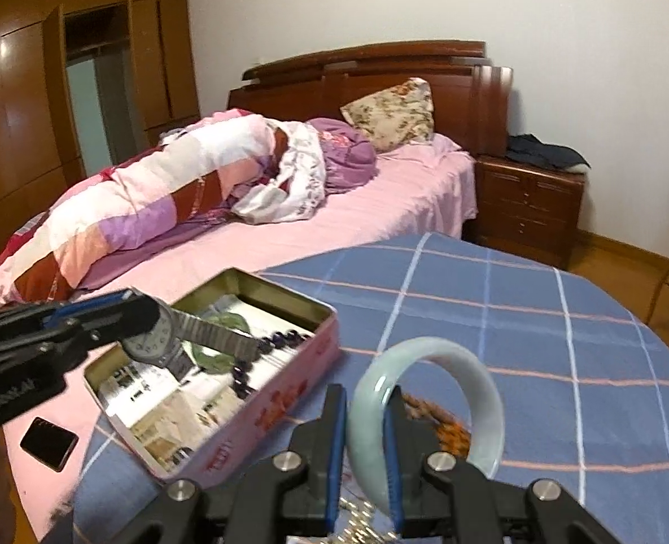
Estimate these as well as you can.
is pixel (434,125) behind pixel (115,115) depth-wise
(Y/N)
Answer: N
depth from camera for pixel (110,340)
Answer: 13 centimetres
Can you tell how far pixel (436,160) is from the camera?
Answer: 143 centimetres
Work out how far pixel (524,321) is from the camera's viewpoint.
Answer: 31 centimetres
Which one is more distant from the lens: pixel (463,112) or pixel (182,287)?
Answer: Pixel (463,112)
